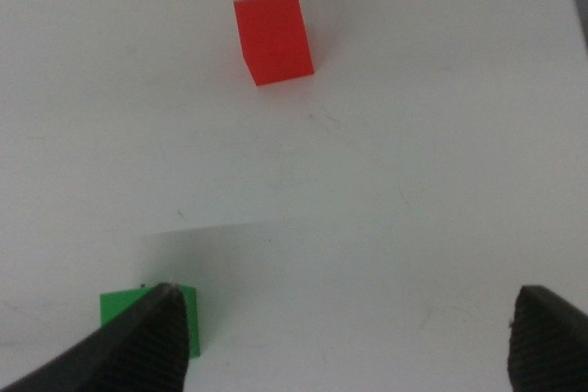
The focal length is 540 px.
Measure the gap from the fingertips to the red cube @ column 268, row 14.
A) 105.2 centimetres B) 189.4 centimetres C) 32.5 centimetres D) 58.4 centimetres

C) 32.5 centimetres

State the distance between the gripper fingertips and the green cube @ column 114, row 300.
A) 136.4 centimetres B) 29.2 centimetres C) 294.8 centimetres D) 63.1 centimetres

B) 29.2 centimetres

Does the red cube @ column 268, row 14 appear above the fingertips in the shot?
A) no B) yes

B) yes

